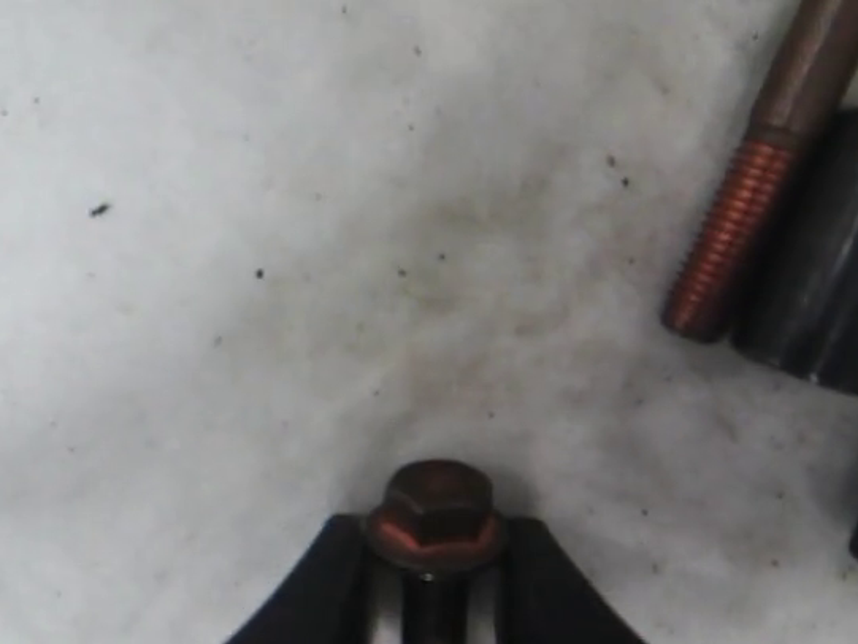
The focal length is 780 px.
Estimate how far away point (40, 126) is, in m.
0.110
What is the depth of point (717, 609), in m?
0.123
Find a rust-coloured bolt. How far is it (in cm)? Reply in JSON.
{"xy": [822, 51], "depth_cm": 9.6}
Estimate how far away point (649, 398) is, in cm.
11.6
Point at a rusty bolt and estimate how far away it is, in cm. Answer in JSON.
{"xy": [438, 524], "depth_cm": 10.6}
